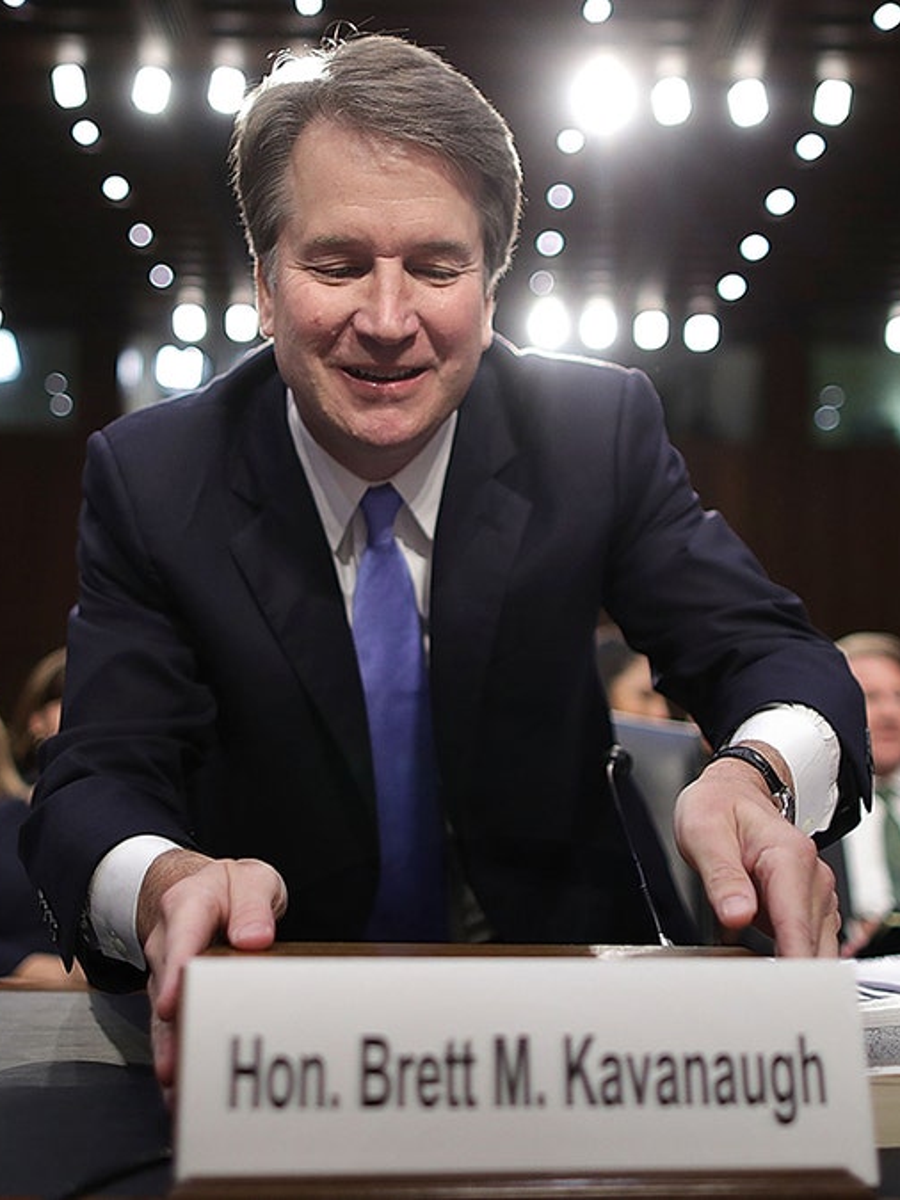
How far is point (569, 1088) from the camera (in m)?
0.566
